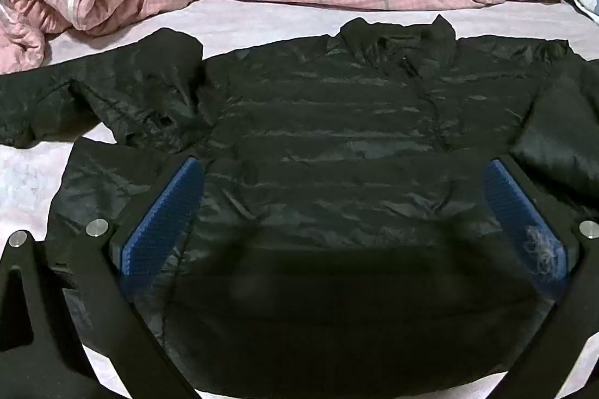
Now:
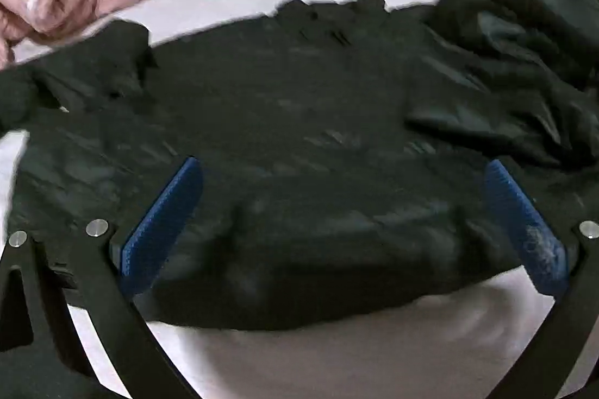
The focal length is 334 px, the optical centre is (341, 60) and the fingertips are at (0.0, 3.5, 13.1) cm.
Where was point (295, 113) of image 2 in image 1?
[359, 147]
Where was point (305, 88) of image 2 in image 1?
[372, 122]
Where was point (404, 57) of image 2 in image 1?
[477, 96]
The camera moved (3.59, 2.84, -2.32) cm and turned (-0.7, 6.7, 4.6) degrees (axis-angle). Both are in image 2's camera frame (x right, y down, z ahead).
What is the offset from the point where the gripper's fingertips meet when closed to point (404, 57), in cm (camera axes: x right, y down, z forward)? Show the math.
In image 1: (477, 96)
Lens distortion: too large to triangulate
Depth by eye ≈ 36.5 cm
Right of the camera ≈ 7.0 cm
Down from the camera ≈ -0.2 cm
From the fingertips = (right, down, depth) - fingertips = (7.0, -0.2, 36.5) - (0.0, 3.5, 13.1) = (7.0, -3.7, 23.4) cm
Between the fingers? no
